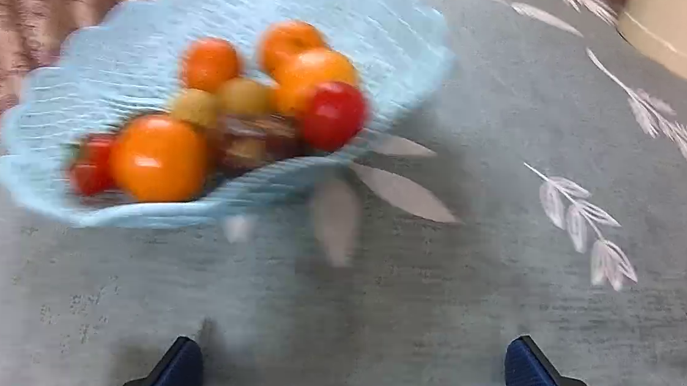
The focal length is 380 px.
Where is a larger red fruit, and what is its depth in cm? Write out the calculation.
Location: (334, 117)
Endpoints: (308, 105), (361, 129)
Span in pixels = √((361 - 308)² + (129 - 105)²) = 58 px
Actual span ≈ 2.3 cm
Distance = focal length × actual span / span in pixels = 380 × 2.3 / 58 = 15.1 cm
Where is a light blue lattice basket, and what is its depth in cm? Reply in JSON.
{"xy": [117, 68], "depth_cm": 18.0}
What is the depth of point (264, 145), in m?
0.138
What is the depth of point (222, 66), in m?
0.170
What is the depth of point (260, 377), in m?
0.113
